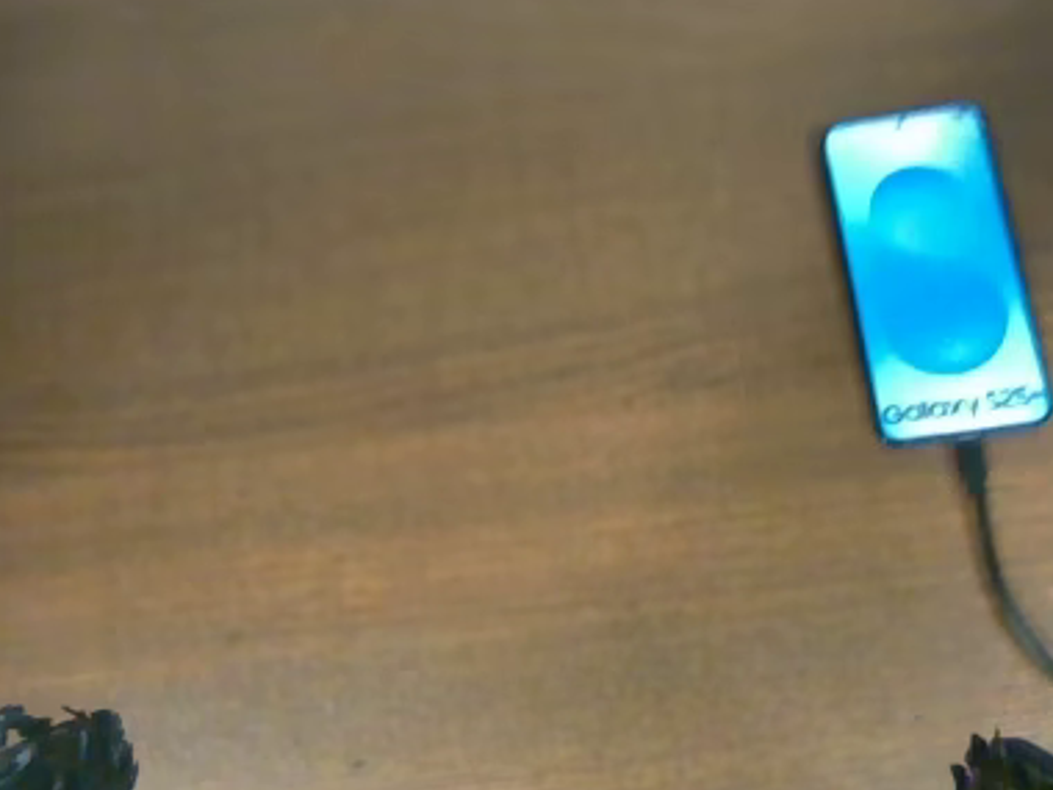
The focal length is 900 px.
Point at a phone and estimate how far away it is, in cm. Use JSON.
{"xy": [938, 289], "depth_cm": 40.5}
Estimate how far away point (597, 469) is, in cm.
41.1
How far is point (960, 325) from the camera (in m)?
0.400
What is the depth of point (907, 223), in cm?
41.4
